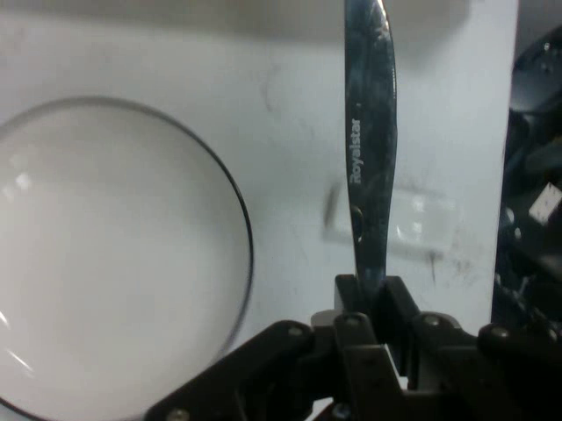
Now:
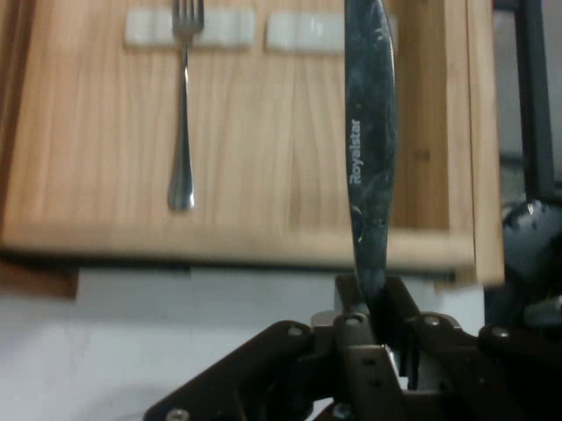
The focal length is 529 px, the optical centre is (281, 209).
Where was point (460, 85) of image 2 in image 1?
out of view
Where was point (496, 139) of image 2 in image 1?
out of view
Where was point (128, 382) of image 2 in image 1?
[59, 86]
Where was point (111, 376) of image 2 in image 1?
[37, 77]
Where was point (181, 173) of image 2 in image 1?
out of view
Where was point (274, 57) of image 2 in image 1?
out of view
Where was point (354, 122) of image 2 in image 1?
moved
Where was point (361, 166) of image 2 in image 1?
moved
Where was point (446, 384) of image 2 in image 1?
on the gripper
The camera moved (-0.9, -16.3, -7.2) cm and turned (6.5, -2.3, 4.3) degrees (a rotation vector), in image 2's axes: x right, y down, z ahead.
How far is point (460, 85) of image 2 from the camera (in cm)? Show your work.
In image 1: out of view, so can't triangulate
Depth by eye ≈ 38.1 cm
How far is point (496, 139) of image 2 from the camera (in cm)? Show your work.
In image 1: out of view, so can't triangulate
Depth by eye ≈ 37.1 cm
